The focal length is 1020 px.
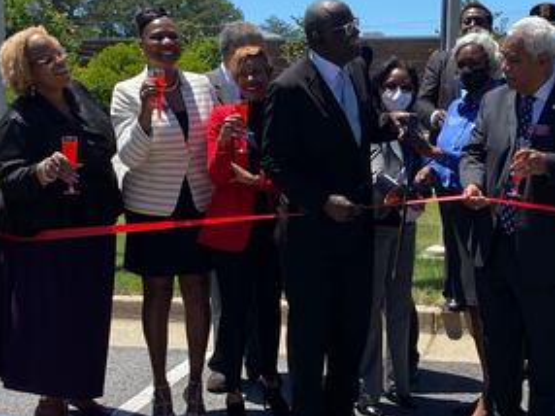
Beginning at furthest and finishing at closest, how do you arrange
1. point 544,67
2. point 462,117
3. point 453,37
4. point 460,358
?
1. point 453,37
2. point 460,358
3. point 462,117
4. point 544,67

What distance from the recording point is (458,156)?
537 centimetres

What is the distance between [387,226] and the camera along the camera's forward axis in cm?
564

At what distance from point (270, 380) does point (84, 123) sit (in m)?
1.77

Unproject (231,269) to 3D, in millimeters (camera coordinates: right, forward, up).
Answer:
(-239, 5521, -327)

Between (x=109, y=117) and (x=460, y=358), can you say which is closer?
(x=109, y=117)

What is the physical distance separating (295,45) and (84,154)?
4823cm

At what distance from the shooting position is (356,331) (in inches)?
207

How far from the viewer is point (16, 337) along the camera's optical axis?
17.4 feet

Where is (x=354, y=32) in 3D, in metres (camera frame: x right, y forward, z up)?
(0.38, 5.01, 0.86)

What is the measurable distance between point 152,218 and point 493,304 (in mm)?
1842

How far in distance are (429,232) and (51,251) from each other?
7617 mm

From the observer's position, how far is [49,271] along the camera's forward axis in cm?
527

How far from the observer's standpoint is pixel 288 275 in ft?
17.0

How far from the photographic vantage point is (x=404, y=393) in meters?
5.90

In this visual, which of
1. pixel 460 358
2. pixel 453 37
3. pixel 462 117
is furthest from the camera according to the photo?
pixel 453 37

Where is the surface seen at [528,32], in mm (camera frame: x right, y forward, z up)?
(1159, 4626, 813)

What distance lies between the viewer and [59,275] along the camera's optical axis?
5277mm

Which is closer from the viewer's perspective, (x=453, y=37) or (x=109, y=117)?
(x=109, y=117)

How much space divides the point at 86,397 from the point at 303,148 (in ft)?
5.63

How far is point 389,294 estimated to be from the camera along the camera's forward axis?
5849mm

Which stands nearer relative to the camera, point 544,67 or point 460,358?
point 544,67

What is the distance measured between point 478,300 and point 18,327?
232cm
